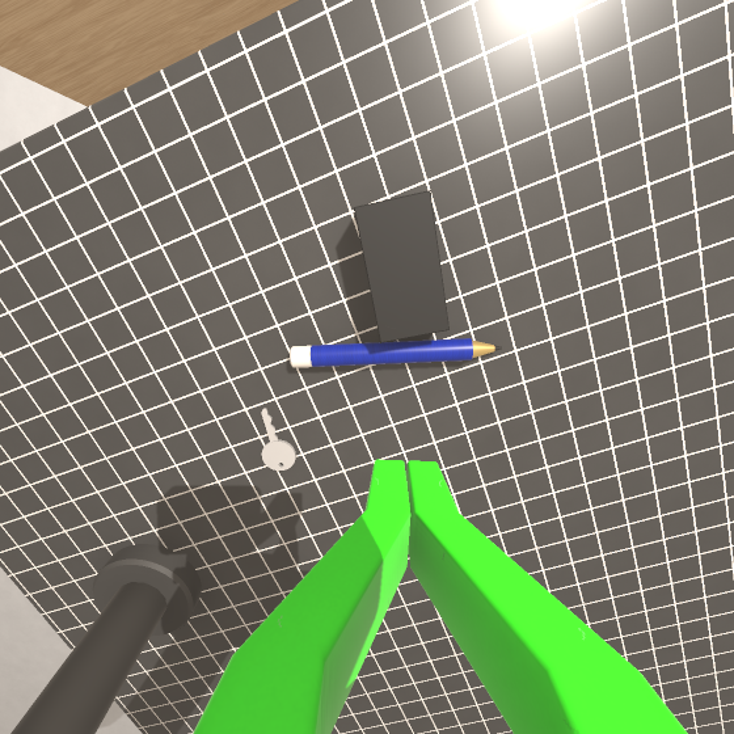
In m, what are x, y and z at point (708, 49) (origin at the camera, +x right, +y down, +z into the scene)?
(0.195, -0.181, 0.214)

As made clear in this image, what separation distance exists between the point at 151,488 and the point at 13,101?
1060 mm

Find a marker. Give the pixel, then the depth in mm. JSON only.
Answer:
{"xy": [388, 353], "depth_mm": 260}

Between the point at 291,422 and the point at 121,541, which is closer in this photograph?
the point at 291,422

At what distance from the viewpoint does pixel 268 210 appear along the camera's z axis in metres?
0.248

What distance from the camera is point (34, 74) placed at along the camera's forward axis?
1.976 ft

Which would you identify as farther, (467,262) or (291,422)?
(291,422)

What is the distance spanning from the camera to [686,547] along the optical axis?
32.3 centimetres

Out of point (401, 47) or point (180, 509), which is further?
point (180, 509)

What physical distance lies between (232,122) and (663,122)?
0.859 ft

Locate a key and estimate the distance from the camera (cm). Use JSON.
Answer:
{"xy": [277, 447], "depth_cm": 30.0}

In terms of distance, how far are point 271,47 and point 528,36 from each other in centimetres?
14.8

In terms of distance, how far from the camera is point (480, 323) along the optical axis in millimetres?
267

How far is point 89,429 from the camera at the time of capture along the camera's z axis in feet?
0.994

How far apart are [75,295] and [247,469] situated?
180 millimetres

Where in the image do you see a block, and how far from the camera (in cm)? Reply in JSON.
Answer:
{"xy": [403, 266], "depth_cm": 22.4}

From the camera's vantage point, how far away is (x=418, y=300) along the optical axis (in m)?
0.230

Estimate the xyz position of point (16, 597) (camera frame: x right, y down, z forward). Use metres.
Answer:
(-1.226, 0.804, 1.314)

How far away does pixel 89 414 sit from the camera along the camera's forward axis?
0.299 m

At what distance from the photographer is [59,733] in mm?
228
